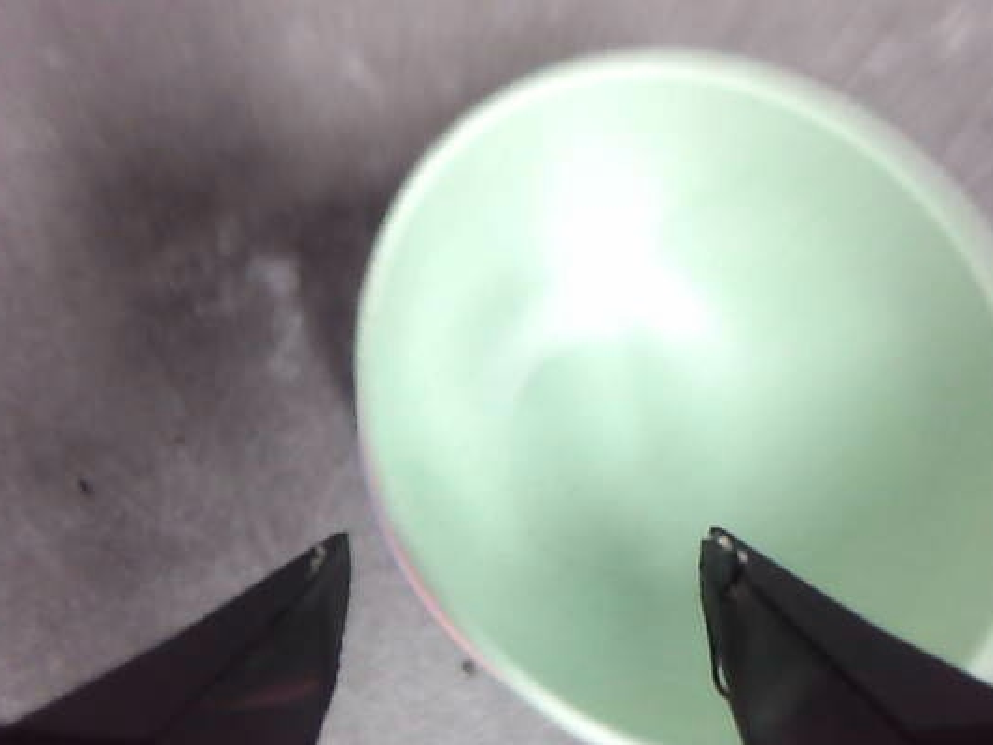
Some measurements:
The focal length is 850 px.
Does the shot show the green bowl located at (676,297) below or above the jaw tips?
In the shot, the green bowl located at (676,297) is above the jaw tips.

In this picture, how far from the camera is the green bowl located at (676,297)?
It's 26.9 centimetres away.

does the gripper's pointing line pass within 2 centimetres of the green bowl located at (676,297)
nope

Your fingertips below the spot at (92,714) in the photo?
Nope.

